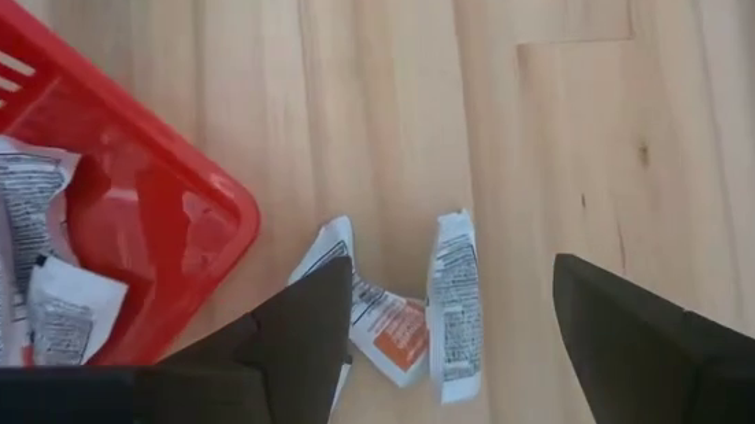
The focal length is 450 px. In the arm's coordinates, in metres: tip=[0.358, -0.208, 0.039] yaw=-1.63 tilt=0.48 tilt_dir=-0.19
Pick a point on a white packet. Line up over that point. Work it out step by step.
White packet: pixel (452, 283)
Where the gripper would land: (438, 266)
Gap right in the picture ≈ 0.005 m
Gap up in the picture ≈ -0.006 m
Picture right, in the arm's axes = (cos(yaw), sin(yaw)) = (cos(-1.63), sin(-1.63)) = (-0.059, -0.998)
Picture up, in the arm's axes = (-sin(yaw), cos(yaw)) = (0.998, -0.059)
Move = gap right · picture right + gap up · picture up = 0.005 · (-0.059, -0.998) + (-0.006) · (0.998, -0.059) = (-0.006, -0.005) m
New position = tip + move = (0.358, -0.208) + (-0.006, -0.005) = (0.352, -0.213) m
Distance to move = √((-0.006)² + (-0.005)²) = 0.008 m
Lined up before moving (within 0.02 m)? 0.008 < 0.02, so yes
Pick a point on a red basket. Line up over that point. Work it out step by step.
Red basket: pixel (163, 214)
Where the gripper would land: (438, 266)
Gap right in the picture ≈ -0.093 m
Gap up in the picture ≈ 0.018 m
Picture right, in the arm's axes = (cos(yaw), sin(yaw)) = (cos(-1.63), sin(-1.63)) = (-0.059, -0.998)
Picture up, in the arm's axes = (-sin(yaw), cos(yaw)) = (0.998, -0.059)
Move = gap right · picture right + gap up · picture up = -0.093 · (-0.059, -0.998) + 0.018 · (0.998, -0.059) = (0.023, 0.092) m
New position = tip + move = (0.358, -0.208) + (0.023, 0.092) = (0.381, -0.116) m
Distance to move = √(0.023² + 0.092²) = 0.095 m
Lined up before moving (within 0.02 m)? 0.095 ≥ 0.02, so no
